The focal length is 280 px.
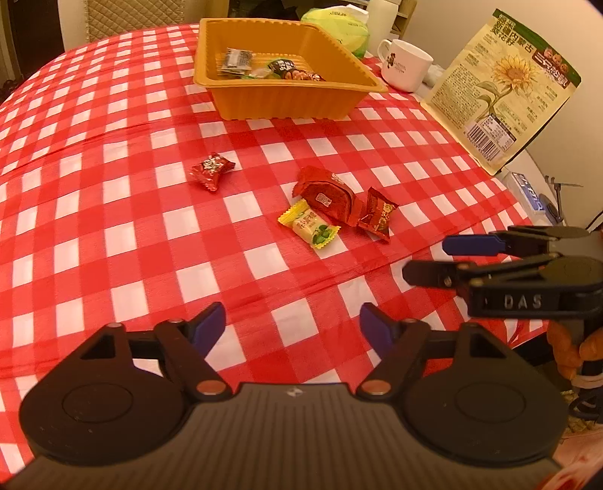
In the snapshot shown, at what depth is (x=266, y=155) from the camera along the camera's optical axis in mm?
278

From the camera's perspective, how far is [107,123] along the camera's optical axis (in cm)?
26.7

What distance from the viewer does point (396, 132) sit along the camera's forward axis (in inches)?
14.05

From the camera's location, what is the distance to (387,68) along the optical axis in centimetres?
42.8

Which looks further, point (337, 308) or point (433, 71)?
point (433, 71)

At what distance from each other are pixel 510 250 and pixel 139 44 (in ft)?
2.188

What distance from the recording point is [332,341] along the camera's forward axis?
194mm

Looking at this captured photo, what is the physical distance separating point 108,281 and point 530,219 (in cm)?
53.2

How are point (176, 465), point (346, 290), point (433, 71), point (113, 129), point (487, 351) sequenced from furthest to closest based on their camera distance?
1. point (433, 71)
2. point (113, 129)
3. point (346, 290)
4. point (487, 351)
5. point (176, 465)

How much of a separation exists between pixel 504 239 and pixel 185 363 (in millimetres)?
232

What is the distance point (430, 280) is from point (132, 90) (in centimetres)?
42.0

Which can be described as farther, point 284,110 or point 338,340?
point 284,110

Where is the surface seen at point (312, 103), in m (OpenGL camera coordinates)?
(0.021, 0.156, -0.297)

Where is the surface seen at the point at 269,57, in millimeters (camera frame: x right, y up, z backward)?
(-43, 314, -415)

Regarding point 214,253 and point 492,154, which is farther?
point 492,154

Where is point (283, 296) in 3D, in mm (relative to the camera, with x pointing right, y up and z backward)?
(-8, -42, -201)

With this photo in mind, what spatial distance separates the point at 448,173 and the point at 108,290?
0.410m

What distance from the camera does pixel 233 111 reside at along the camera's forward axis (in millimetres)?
283

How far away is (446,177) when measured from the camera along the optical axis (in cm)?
33.2

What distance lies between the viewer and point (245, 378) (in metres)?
0.169

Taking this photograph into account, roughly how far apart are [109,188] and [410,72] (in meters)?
0.493

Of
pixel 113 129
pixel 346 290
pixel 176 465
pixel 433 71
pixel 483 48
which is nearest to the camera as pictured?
pixel 176 465

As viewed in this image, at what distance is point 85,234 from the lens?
194 millimetres
